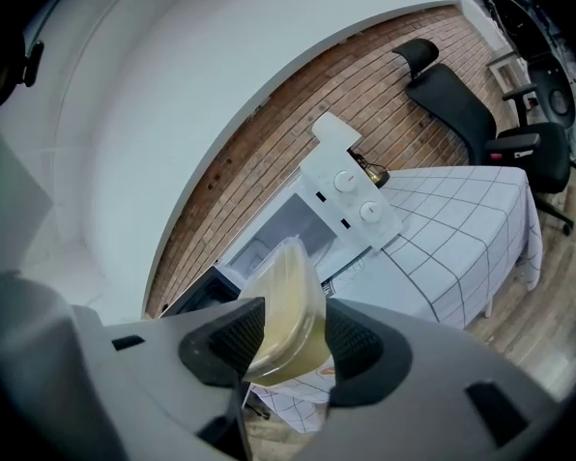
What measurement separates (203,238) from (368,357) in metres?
1.053

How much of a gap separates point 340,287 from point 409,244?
17.5 centimetres

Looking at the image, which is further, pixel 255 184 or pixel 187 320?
pixel 255 184

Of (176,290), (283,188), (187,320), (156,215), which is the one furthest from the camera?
(176,290)

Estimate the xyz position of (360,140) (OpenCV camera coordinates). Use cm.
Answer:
(35.6, -44.8, 61.3)

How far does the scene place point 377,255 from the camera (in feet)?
0.956

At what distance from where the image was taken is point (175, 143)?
0.599m

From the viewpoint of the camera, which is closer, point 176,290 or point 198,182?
point 198,182

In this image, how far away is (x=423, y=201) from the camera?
0.270 meters

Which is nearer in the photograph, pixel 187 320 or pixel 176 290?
pixel 187 320

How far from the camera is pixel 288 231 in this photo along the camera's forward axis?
608mm

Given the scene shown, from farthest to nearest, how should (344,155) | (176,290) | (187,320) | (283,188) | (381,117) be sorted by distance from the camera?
1. (176,290)
2. (381,117)
3. (283,188)
4. (344,155)
5. (187,320)

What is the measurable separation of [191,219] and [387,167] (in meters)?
1.207

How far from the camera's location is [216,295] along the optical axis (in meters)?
0.336

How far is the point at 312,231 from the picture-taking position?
586 mm

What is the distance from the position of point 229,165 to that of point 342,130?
59.8cm

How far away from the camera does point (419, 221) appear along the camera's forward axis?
24.5 cm

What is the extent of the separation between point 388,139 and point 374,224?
2.130 ft

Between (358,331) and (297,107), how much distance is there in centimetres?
86.5

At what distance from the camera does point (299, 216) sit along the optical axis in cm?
58.1

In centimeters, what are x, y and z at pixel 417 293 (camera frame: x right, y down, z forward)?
(18.9, 9.3, 16.2)

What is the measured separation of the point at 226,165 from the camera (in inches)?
29.38

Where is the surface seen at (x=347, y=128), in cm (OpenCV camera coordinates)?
(23.5, -40.9, 48.6)
